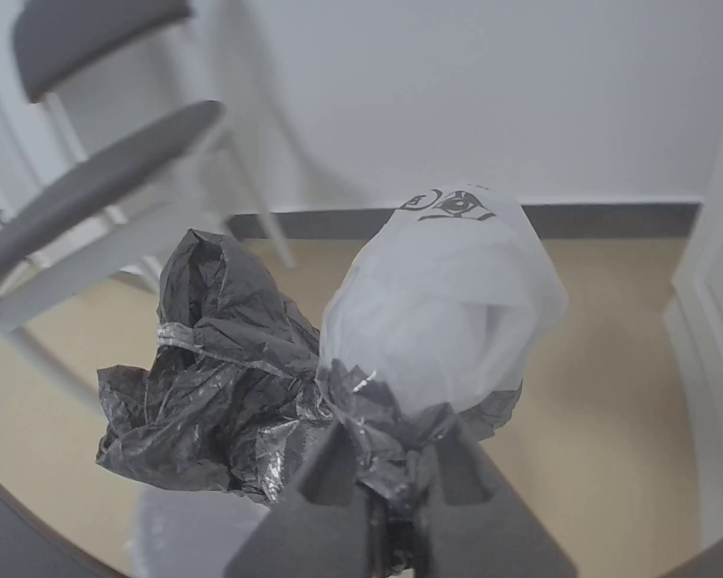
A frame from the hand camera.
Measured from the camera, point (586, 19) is 26.3 centimetres away.
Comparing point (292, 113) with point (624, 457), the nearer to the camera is point (624, 457).
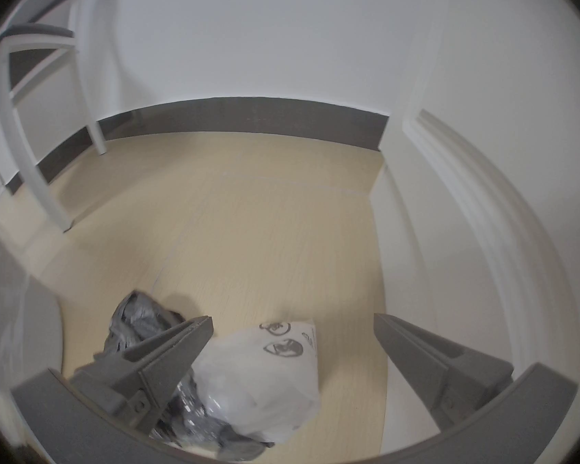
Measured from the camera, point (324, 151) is 37.3 centimetres away.
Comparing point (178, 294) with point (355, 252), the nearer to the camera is point (178, 294).
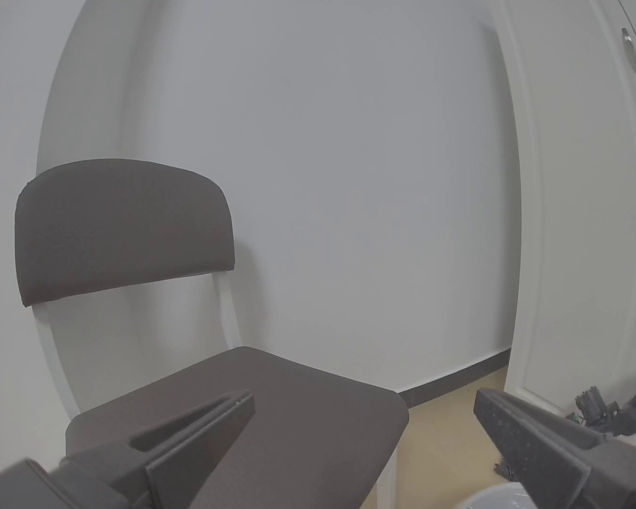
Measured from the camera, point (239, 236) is 61.2 centimetres away.
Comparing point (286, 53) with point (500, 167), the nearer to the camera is point (286, 53).
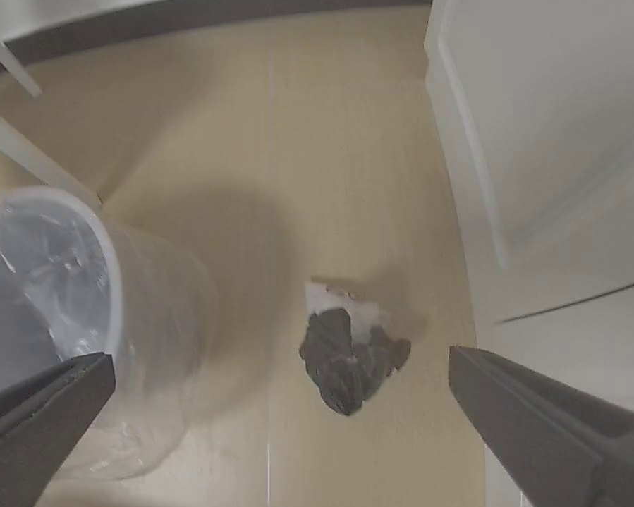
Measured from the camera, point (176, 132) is 56.0 centimetres away.
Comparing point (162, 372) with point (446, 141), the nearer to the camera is point (162, 372).
